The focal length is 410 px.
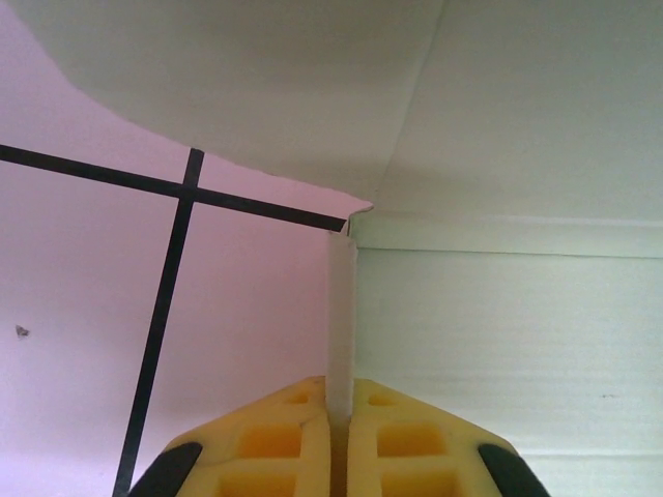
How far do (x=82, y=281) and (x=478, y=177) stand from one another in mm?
111

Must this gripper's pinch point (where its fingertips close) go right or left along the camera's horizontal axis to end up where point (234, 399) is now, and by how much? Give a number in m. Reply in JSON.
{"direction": "left", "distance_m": 0.027}

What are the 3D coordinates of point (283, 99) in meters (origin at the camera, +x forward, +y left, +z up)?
(0.106, 0.012, 0.039)

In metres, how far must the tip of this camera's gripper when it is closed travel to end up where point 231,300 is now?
0.04

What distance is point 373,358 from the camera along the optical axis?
110mm

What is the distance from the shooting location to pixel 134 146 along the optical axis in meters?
0.11

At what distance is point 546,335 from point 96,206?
129 mm

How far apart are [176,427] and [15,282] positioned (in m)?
0.06

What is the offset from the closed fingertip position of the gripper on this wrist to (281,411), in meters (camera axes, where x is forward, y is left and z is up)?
(-0.019, 0.010, 0.005)

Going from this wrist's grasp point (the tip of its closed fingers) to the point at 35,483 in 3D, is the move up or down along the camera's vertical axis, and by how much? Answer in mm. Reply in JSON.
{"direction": "down", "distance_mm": 24}

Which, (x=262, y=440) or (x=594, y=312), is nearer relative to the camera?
(x=262, y=440)

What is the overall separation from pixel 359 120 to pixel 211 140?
0.133ft

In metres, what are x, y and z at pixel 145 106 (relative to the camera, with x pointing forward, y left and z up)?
(0.108, 0.049, 0.039)

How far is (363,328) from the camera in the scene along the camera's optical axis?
0.360 feet

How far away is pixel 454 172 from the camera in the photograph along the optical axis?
11.5 centimetres

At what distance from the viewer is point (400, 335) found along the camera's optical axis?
11.1cm

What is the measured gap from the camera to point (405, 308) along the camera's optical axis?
11.2 cm

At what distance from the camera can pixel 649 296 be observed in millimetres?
121

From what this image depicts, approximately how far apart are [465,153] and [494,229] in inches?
0.90

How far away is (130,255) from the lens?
108mm

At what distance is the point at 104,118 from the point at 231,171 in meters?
0.04

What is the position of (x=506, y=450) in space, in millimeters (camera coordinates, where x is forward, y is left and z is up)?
(62, -27, -31)

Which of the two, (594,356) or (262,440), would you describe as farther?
(594,356)

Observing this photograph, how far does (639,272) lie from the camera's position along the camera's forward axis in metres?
0.12
